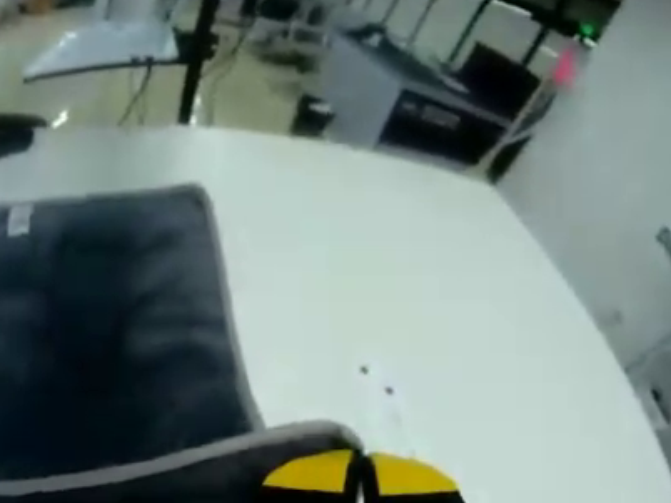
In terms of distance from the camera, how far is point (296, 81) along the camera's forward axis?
318.8cm

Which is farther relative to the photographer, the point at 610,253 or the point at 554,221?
the point at 554,221

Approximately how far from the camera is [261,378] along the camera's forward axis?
0.292 m

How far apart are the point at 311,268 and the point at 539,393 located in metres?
0.353

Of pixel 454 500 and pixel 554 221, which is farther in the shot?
pixel 554 221

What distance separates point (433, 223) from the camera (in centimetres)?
60.6

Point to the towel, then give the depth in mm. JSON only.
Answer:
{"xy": [79, 326], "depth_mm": 248}

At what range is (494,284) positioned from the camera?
1.778 ft

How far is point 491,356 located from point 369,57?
2127 millimetres

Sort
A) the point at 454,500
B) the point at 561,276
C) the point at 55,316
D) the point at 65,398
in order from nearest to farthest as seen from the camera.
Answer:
1. the point at 454,500
2. the point at 65,398
3. the point at 55,316
4. the point at 561,276

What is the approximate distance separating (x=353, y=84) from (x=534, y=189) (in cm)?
149.1

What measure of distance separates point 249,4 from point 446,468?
4.168m

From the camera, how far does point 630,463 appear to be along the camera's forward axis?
0.352m

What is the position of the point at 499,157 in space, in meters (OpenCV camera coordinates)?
(1.232, -0.741, 2.431)

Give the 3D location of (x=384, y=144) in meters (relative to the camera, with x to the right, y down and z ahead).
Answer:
(0.300, -0.672, 2.132)

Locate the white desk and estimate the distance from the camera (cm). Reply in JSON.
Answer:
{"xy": [413, 309], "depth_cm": 42.6}

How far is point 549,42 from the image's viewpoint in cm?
250.2

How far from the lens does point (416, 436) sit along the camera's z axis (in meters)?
0.299

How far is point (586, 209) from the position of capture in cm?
196.7
